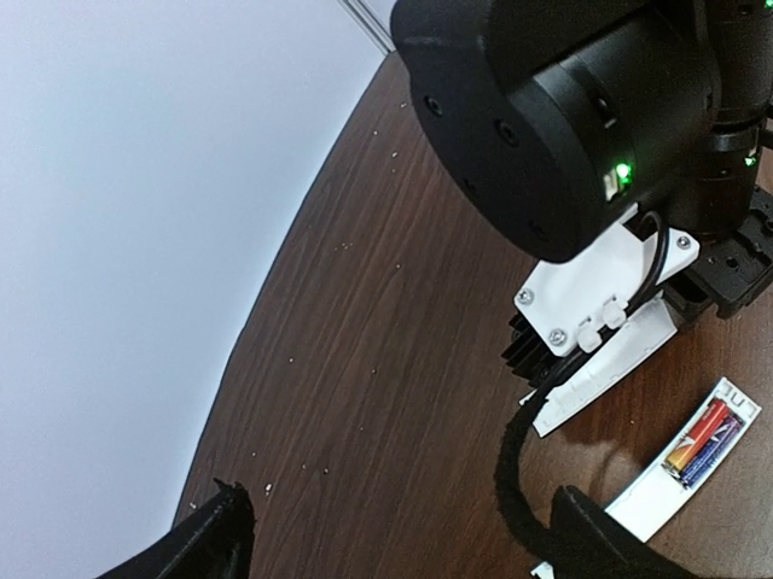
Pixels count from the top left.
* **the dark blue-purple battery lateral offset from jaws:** Right by 16.8 centimeters.
